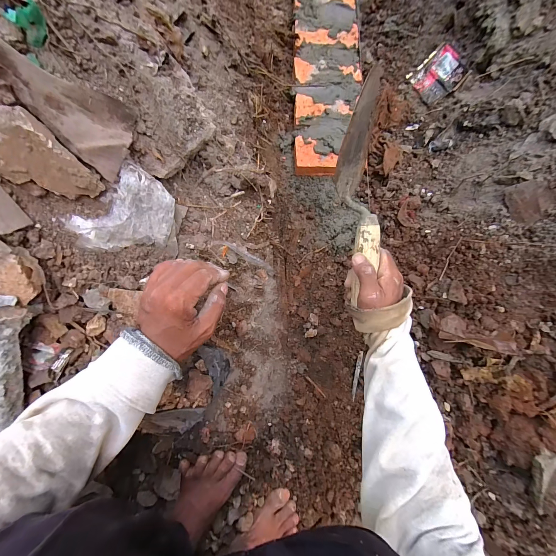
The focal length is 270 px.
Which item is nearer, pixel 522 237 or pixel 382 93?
pixel 522 237

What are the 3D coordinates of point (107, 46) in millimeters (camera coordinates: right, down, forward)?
(-182, -246, 284)

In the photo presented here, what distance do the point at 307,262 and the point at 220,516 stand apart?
0.484m

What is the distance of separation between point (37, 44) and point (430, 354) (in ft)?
2.240

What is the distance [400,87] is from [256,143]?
37.3 cm

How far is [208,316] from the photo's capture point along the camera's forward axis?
0.984 feet

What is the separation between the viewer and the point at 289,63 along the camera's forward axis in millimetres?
660

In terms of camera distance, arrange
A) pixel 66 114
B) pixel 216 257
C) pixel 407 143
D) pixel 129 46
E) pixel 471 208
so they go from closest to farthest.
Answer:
pixel 66 114 < pixel 129 46 < pixel 216 257 < pixel 471 208 < pixel 407 143

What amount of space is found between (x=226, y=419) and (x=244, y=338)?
5.47 inches

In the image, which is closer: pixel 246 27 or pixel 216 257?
pixel 216 257

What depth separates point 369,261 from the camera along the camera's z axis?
35.2cm

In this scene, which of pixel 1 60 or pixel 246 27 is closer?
pixel 1 60

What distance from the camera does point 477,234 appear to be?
1.645 feet

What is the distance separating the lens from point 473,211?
51.9 centimetres

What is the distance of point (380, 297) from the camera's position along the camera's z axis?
33.4cm

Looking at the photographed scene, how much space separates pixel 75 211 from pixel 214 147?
258mm

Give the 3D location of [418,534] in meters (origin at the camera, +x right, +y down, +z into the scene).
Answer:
(0.148, 0.269, 0.281)

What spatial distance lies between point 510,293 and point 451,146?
0.309 meters

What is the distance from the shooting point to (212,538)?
452 millimetres

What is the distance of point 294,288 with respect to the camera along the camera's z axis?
22.60 inches

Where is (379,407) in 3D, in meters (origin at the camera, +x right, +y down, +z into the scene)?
(0.132, 0.168, 0.347)

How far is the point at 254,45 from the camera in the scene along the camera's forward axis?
0.556 m

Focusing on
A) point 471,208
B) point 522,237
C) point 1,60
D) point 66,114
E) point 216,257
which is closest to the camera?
point 1,60
